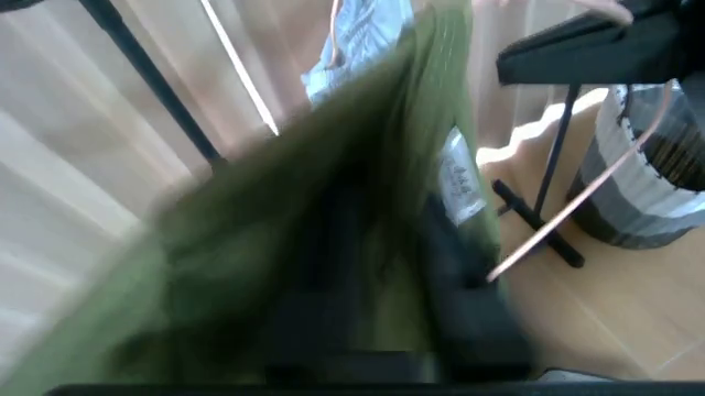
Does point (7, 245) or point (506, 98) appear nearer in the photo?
point (7, 245)

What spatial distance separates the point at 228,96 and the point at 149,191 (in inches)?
10.77

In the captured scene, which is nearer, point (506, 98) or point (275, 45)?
point (275, 45)

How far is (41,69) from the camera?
514 mm

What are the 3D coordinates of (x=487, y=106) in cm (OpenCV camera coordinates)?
(37.9, -25.8, 98.4)

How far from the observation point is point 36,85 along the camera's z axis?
1.724 ft

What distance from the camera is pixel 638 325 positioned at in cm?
93.1

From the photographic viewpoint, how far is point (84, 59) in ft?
1.726

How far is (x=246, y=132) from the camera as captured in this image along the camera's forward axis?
733 millimetres

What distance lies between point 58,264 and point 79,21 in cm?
54.9

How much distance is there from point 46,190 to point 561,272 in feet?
4.168

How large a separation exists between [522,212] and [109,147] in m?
1.129

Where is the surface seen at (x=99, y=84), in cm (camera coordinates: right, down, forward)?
(-39.8, -18.3, 55.7)

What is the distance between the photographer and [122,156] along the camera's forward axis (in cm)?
66.1

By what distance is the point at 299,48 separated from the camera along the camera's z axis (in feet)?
2.193

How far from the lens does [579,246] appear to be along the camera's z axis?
3.519 feet

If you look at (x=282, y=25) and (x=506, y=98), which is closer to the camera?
(x=282, y=25)

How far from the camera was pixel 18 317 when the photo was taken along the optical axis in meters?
0.831

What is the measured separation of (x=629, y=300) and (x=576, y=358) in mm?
226

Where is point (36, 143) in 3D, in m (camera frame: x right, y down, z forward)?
(-0.521, -0.092, 0.582)

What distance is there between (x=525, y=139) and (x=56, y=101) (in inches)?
48.36
